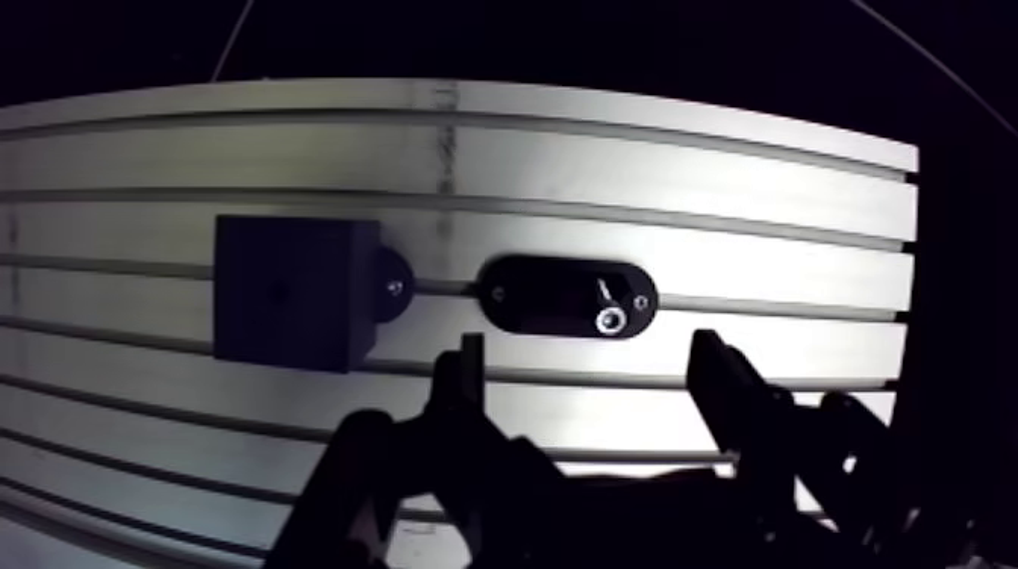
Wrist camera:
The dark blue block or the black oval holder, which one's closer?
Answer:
Pretty sure it's the dark blue block.
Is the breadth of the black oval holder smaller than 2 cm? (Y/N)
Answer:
N
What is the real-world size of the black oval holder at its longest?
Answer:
10.7 cm, roughly.
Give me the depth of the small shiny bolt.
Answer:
It's 29.8 cm away.
